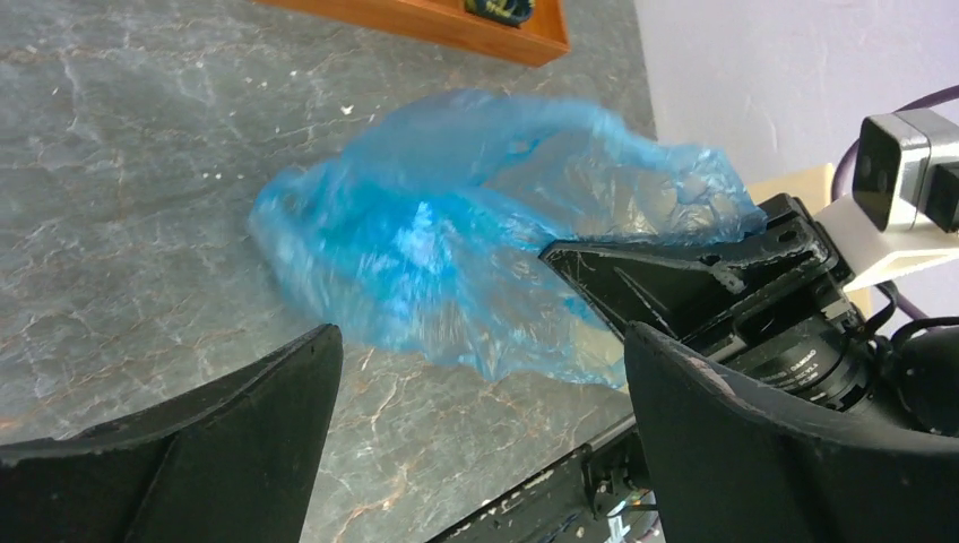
If the hand keeps moving straight where it points, how far until the fingertips are level with the blue bag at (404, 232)? Reply in plain English.
Only counting the approach direction, the blue bag is forward of the fingertip plane by 10.6 centimetres.
Does aligning the hand with the blue bag involve moving right?
no
